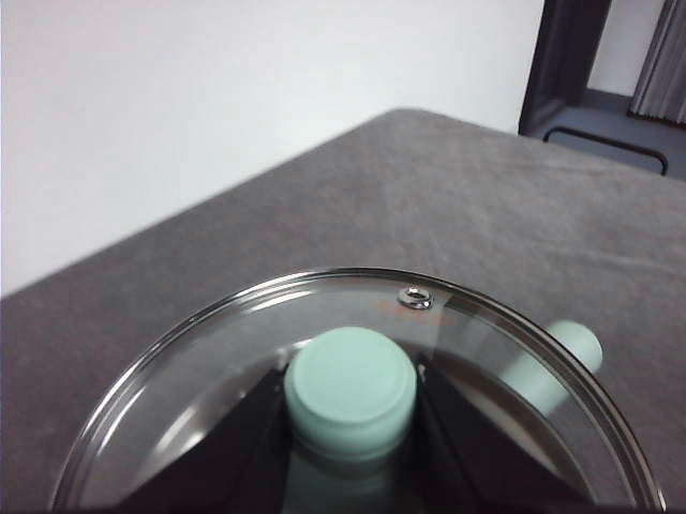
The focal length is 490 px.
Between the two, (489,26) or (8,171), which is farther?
(489,26)

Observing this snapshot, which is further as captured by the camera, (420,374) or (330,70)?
(330,70)

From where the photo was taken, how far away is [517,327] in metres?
0.174

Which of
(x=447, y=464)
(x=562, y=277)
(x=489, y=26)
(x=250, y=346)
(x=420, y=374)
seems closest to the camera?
(x=447, y=464)

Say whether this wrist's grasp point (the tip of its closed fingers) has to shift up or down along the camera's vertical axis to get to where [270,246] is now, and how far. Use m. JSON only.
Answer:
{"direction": "up", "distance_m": 0.041}

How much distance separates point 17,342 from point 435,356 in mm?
383

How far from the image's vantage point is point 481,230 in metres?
0.546

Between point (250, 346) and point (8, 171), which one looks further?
point (8, 171)

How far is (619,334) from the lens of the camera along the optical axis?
0.423 m

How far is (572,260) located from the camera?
19.89 inches

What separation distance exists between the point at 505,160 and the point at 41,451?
0.619 metres

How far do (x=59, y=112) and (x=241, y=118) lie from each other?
20.7cm

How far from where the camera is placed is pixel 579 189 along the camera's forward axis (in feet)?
2.047

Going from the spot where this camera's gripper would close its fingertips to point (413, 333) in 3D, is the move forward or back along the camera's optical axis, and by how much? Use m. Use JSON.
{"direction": "forward", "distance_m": 0.058}

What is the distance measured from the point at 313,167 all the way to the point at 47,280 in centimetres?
33.9

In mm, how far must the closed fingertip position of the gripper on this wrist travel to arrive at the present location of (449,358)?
62

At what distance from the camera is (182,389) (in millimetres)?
164

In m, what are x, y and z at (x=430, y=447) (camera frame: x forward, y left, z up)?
(0.089, -0.014, -0.035)

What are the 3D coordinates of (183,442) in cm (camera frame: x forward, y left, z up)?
(15.6, 5.3, -5.9)

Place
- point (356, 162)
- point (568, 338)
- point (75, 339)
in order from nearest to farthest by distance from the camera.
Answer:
point (568, 338) → point (75, 339) → point (356, 162)

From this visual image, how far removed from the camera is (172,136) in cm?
52.5

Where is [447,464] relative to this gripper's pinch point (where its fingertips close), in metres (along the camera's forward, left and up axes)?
(-0.044, -0.015, -0.004)

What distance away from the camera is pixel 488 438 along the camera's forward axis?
82 mm

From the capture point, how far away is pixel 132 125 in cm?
48.5

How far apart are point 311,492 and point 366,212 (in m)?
0.479

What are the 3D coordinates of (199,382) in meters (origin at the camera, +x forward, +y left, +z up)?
(0.167, 0.052, -0.043)

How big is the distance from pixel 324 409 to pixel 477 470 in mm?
38
